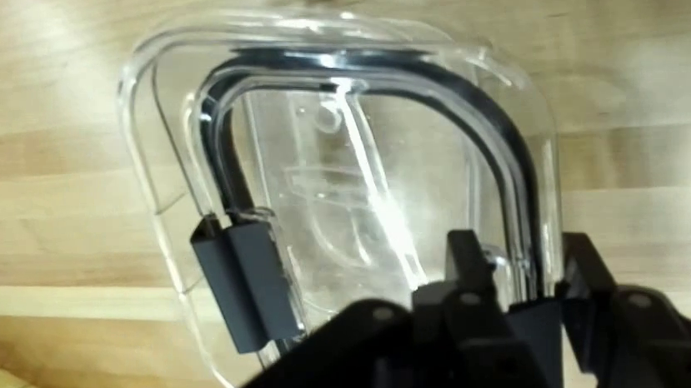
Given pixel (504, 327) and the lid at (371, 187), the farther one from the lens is the lid at (371, 187).
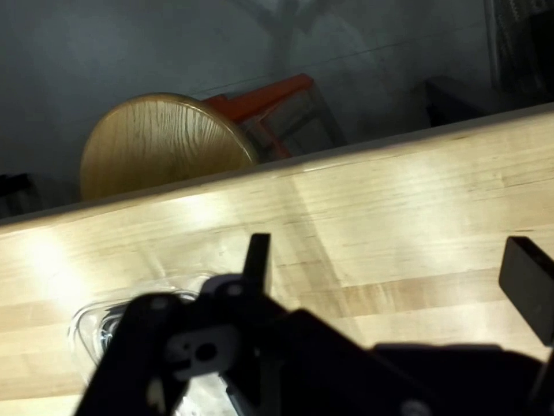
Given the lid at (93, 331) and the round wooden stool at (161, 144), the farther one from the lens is the round wooden stool.
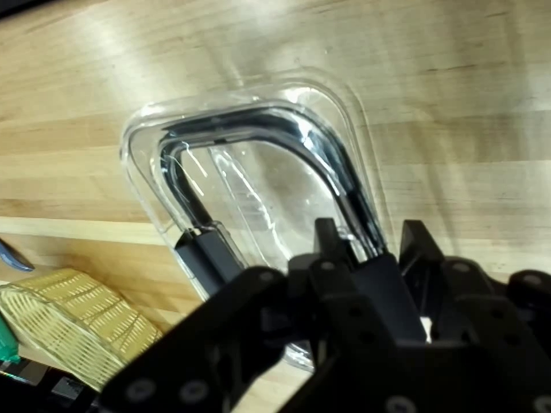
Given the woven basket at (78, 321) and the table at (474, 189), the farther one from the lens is the woven basket.
